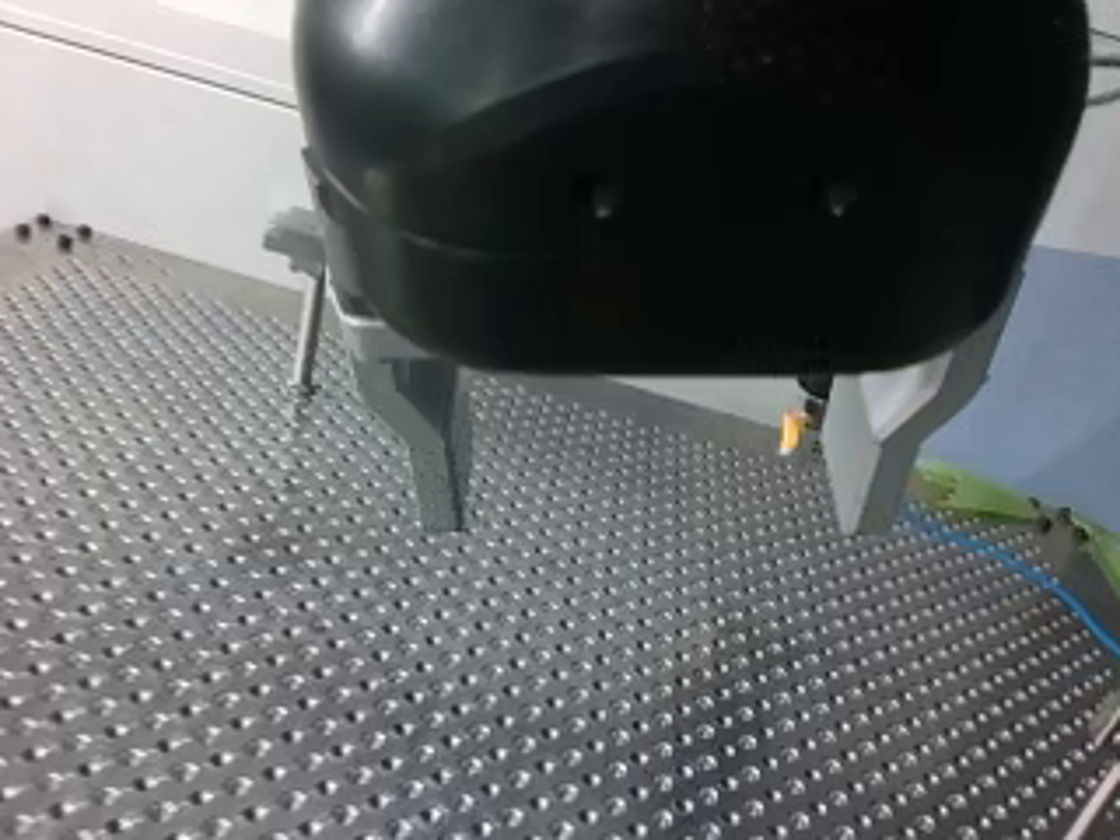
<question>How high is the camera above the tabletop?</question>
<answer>The camera is 30.9 centimetres above the tabletop.</answer>
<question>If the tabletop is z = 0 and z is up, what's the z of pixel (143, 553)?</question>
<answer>Pixel (143, 553) is 0.0 centimetres above the tabletop.</answer>
